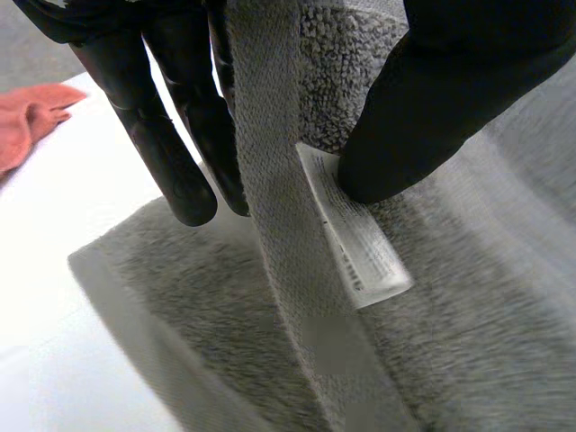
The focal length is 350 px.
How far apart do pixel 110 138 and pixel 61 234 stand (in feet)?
0.425

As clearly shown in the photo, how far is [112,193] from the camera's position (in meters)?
0.265

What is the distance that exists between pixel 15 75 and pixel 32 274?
49.1cm

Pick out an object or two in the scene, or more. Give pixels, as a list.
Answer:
- white care label (355, 229)

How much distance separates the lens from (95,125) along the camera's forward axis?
37.1cm

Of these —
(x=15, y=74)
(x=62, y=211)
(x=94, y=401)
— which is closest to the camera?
(x=94, y=401)

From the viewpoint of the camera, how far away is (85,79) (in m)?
0.542

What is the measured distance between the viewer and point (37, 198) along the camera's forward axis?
0.949 feet

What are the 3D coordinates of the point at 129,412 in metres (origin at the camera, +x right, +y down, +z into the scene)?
(-0.071, 0.086, 0.155)

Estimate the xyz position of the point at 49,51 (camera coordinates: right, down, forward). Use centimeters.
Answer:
(-37.6, -26.4, 55.1)

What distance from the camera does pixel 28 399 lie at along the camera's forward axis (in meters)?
0.163

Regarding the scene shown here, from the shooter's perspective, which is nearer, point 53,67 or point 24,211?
point 24,211

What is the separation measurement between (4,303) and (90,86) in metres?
0.393

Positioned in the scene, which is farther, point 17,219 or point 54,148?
point 54,148

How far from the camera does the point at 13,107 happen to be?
444 millimetres

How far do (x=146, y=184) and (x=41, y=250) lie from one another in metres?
0.081

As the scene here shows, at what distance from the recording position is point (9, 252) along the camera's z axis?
0.244m

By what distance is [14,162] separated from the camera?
339mm
